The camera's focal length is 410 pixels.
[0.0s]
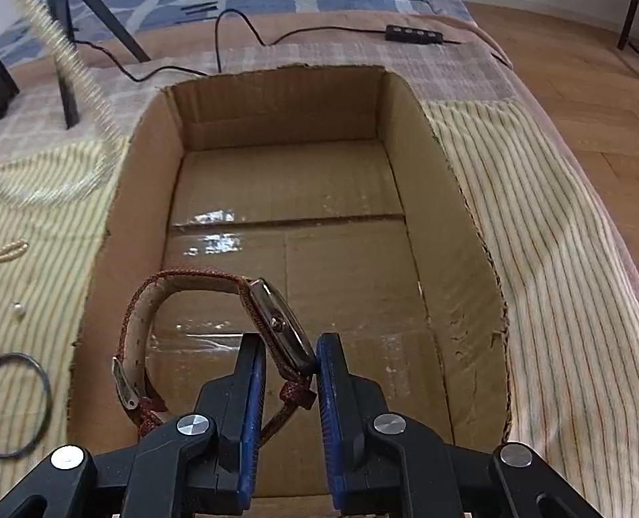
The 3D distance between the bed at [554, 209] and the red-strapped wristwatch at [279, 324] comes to 24.6 centimetres.
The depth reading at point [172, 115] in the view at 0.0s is 27.2 centimetres.
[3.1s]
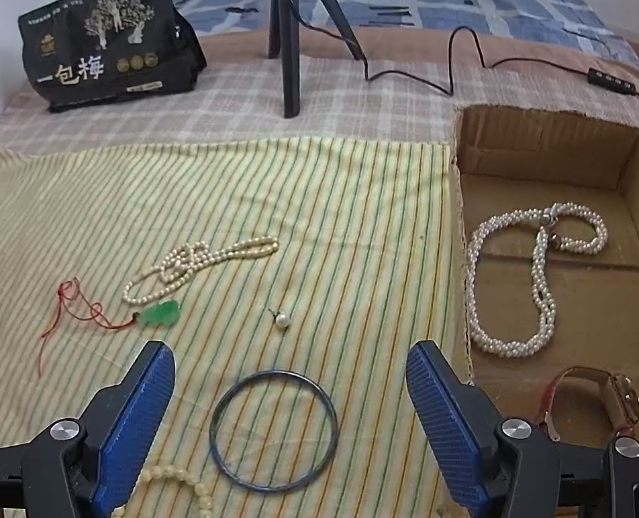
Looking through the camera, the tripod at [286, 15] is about 34.5 centimetres away.
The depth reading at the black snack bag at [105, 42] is 39.1 centimetres.
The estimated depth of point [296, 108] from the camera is 38.9 centimetres.
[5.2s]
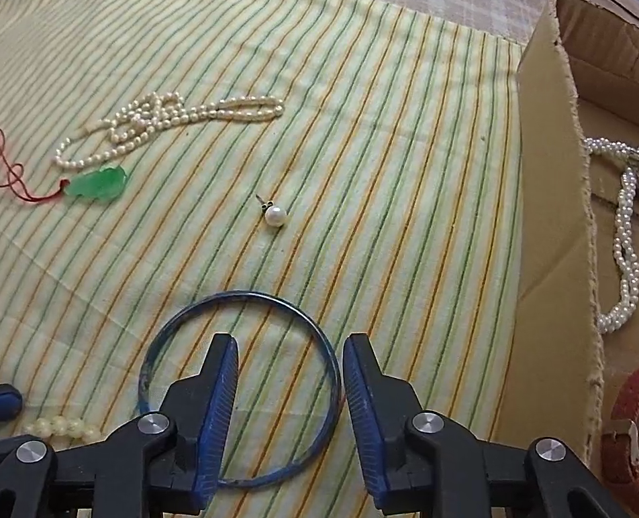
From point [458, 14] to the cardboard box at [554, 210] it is 18.9 centimetres.
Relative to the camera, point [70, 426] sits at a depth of 12.3 centimetres.
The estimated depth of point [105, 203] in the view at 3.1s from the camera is 32.7 centimetres.
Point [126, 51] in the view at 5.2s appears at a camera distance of 20.4 centimetres.
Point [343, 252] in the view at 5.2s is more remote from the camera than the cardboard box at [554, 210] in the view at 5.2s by 3.0 centimetres.
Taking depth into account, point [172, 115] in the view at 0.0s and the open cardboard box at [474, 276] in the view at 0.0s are 22.8 centimetres apart.
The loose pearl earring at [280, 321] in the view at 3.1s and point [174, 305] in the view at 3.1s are 7.3 centimetres apart.
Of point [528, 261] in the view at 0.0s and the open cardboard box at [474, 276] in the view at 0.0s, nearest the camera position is the open cardboard box at [474, 276] in the view at 0.0s.
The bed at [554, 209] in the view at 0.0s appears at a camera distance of 26.6 centimetres.
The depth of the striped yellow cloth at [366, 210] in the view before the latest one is 29.6 centimetres.
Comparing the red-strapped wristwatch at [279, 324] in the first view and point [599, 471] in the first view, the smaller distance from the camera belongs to the red-strapped wristwatch at [279, 324] in the first view.
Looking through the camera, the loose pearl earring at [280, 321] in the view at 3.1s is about 24.6 centimetres away.
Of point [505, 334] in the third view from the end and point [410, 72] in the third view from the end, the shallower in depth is point [505, 334] in the third view from the end.
